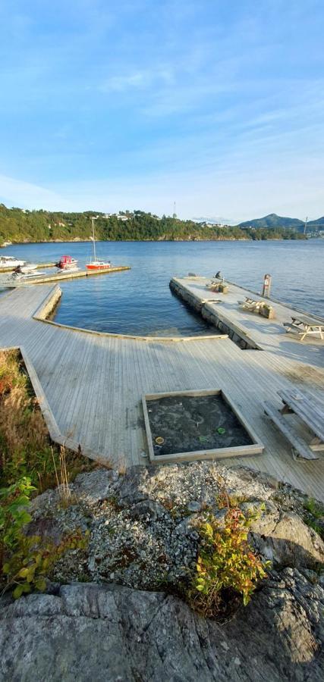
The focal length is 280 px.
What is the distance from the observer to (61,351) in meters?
10.3

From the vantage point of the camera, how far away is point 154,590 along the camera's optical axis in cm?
277

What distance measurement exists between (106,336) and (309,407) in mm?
8091

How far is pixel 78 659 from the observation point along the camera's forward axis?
6.46ft

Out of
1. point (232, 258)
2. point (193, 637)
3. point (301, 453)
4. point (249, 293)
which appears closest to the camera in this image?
point (193, 637)

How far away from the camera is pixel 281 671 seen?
81.9 inches

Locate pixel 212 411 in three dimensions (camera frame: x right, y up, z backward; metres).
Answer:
(1.25, -1.73, -6.99)

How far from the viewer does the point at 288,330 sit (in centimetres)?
1278

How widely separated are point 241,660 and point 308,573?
1.32 metres

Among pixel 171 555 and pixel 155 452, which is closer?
pixel 171 555

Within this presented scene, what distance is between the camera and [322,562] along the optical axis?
3281 mm

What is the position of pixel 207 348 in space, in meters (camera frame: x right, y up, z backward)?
(1.74, -0.31, -10.84)

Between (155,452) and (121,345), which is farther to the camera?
(121,345)

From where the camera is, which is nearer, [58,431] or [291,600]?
[291,600]

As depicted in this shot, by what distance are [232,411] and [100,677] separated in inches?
217

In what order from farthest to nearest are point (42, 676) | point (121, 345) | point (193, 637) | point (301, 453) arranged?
point (121, 345), point (301, 453), point (193, 637), point (42, 676)

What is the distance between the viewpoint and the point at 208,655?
2.13m

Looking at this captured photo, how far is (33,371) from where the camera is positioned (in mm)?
8227

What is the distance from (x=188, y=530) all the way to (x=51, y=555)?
4.96ft

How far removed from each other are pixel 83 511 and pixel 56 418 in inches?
132

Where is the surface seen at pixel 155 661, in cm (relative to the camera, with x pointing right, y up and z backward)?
(-5, -235, -208)

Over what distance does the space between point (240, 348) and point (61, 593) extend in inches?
426

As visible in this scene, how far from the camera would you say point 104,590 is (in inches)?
101
